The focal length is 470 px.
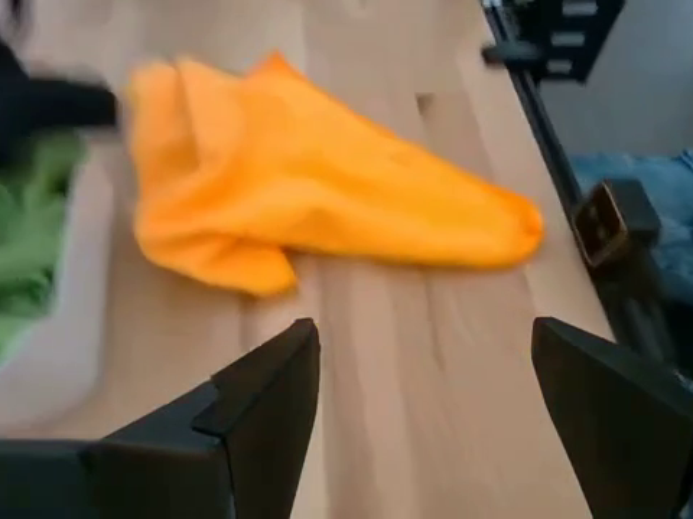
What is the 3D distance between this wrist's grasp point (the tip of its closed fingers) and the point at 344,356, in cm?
18.3

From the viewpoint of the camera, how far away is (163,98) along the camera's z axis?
37.2 cm

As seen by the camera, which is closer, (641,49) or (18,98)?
(18,98)

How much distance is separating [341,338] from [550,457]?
0.14m

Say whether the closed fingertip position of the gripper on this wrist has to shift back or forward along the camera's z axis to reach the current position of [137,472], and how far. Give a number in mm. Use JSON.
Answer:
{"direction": "back", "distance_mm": 65}

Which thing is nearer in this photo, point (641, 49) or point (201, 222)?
point (201, 222)

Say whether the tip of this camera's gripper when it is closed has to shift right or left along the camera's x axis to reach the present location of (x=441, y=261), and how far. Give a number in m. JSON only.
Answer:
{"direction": "right", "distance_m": 0.046}

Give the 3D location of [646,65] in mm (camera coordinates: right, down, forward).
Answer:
(1153, -749, 1711)

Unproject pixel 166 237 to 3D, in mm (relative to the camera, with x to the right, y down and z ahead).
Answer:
(-111, -14, 299)

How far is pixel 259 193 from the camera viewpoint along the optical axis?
12.46 inches

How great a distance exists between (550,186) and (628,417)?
1.054ft

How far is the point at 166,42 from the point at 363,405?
0.39 meters

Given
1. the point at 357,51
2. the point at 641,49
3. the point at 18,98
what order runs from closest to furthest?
the point at 18,98 → the point at 357,51 → the point at 641,49

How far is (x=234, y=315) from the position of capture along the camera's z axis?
302 millimetres

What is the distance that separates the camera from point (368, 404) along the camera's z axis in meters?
0.27

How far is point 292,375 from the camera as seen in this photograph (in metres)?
0.09

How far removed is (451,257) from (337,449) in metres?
0.14

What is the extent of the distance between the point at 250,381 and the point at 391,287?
0.24m

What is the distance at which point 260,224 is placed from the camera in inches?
11.93

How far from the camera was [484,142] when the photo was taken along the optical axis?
381 millimetres

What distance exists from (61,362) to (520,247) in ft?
0.94

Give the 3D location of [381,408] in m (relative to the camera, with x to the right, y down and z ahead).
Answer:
(0.021, 0.086, 0.269)

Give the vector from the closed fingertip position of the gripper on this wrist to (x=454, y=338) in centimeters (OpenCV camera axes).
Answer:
(5.0, 3.0, 18.3)

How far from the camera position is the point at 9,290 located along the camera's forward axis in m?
0.25

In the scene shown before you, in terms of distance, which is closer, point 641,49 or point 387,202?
point 387,202

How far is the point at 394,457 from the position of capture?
0.836ft

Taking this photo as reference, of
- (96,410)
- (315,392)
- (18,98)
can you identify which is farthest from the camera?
(96,410)
